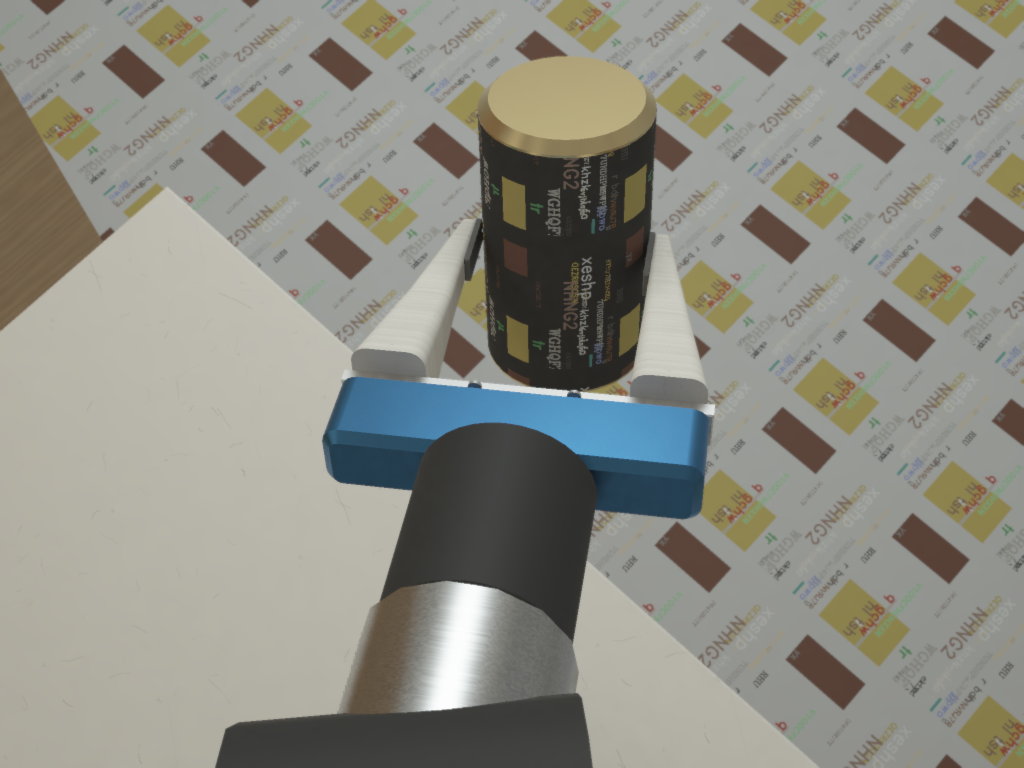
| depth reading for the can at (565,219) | 53.0 cm |
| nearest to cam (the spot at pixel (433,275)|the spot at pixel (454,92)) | the spot at pixel (433,275) |
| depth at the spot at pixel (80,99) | 176.1 cm |
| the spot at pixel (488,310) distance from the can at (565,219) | 7.3 cm |
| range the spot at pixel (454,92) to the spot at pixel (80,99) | 45.3 cm |
